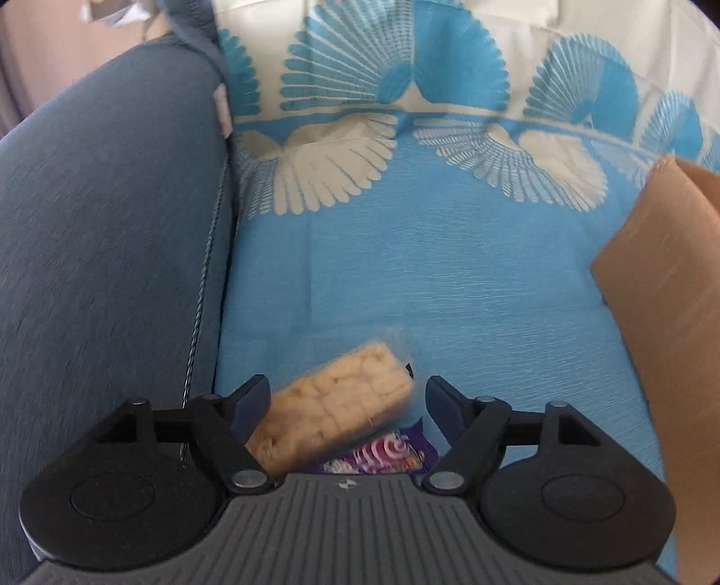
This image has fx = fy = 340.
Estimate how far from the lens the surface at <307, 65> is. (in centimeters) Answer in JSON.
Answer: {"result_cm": 27.6}
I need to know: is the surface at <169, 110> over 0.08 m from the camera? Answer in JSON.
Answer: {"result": true}
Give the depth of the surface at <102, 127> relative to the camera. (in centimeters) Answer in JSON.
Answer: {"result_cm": 12.3}
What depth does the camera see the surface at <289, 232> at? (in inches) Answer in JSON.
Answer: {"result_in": 10.4}
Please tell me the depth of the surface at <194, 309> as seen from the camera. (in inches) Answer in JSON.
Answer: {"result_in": 7.2}
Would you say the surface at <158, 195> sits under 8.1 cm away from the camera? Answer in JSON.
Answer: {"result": false}
